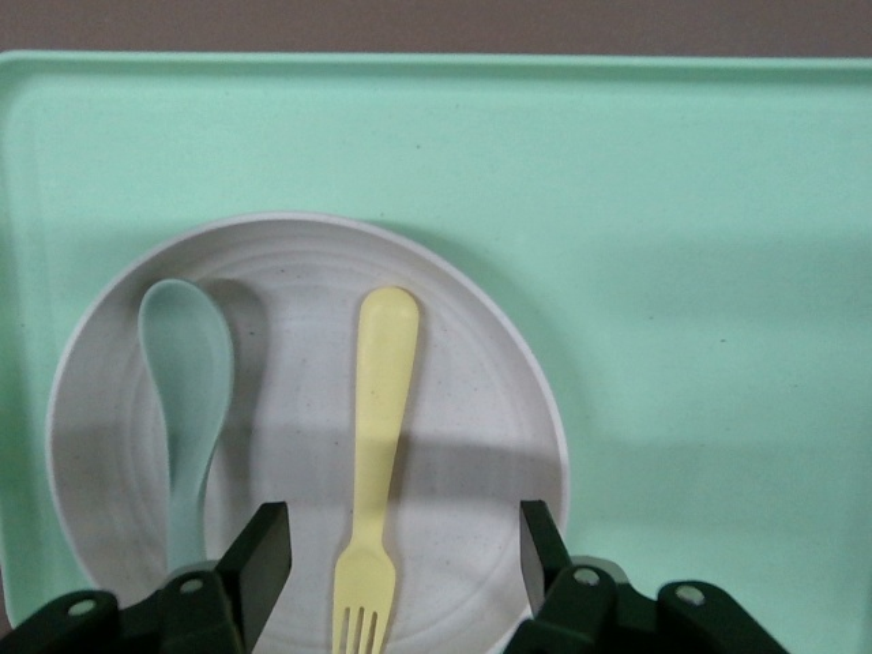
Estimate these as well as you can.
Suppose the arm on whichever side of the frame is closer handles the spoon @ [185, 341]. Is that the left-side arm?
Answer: yes
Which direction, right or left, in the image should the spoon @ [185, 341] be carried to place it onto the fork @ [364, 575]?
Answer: right
